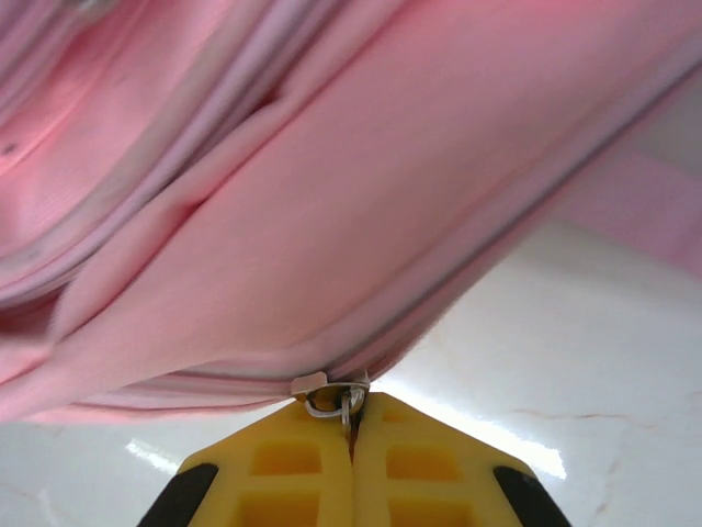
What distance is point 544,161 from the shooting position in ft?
0.418

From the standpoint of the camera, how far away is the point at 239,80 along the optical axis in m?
0.138

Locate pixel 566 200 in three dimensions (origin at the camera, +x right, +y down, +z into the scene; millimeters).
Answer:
(70, -20, 137)

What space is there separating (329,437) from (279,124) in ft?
0.325

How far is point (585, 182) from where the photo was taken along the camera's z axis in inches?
5.28

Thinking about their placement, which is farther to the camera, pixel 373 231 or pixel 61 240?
pixel 61 240

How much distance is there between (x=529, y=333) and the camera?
0.148 metres

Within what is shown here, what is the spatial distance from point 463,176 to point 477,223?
1.6 centimetres

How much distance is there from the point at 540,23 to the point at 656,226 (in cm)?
7.0

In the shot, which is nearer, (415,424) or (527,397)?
(415,424)

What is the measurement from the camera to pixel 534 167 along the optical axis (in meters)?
0.128

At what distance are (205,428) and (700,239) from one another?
206mm

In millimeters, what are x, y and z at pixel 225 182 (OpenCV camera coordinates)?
(-40, -26, 141)

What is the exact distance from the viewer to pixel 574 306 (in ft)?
0.466

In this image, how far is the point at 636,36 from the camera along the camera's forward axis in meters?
0.113

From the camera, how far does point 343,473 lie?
6.1 cm

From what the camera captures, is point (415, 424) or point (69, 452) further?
point (69, 452)
